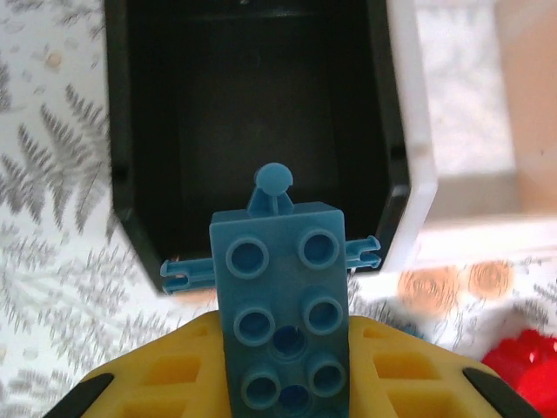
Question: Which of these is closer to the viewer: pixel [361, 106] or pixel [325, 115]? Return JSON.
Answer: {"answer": "pixel [361, 106]"}

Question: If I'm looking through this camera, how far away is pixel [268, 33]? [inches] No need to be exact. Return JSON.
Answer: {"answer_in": 9}

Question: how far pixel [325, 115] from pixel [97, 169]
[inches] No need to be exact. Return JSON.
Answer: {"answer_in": 6}

